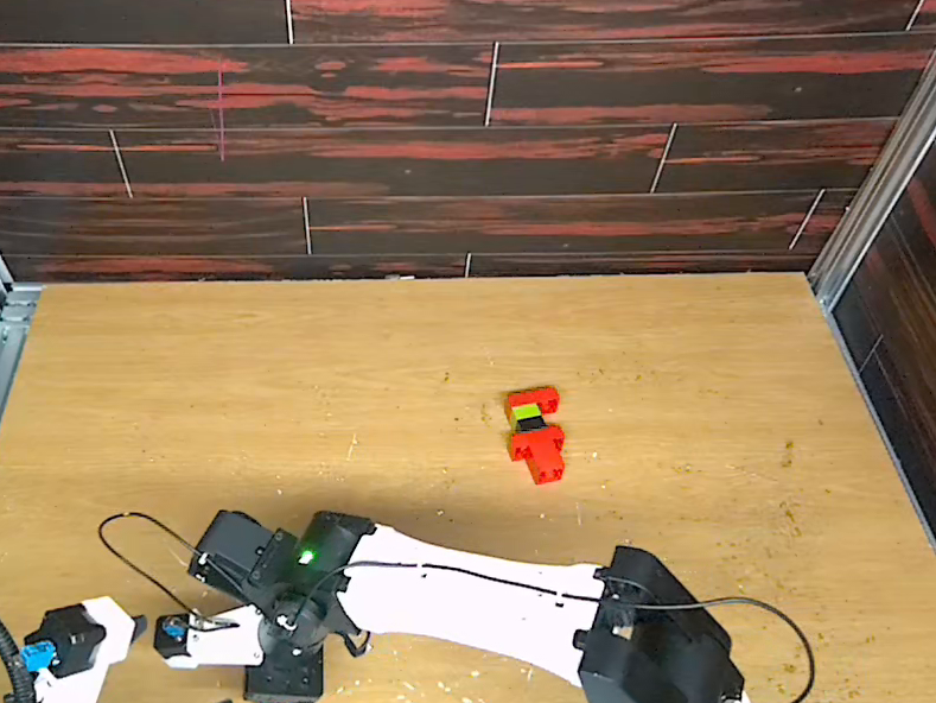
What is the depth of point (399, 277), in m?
1.25
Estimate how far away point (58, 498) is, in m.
1.02
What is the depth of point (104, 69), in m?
0.99
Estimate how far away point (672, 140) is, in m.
1.06
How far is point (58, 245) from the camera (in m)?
1.22
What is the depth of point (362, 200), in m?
1.13
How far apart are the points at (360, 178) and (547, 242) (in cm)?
28.5
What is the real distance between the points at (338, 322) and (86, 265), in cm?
36.9
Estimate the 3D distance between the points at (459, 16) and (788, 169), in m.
0.48
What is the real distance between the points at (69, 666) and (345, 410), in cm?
64.3
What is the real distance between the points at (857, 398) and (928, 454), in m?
0.12
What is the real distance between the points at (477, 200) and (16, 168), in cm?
58.7
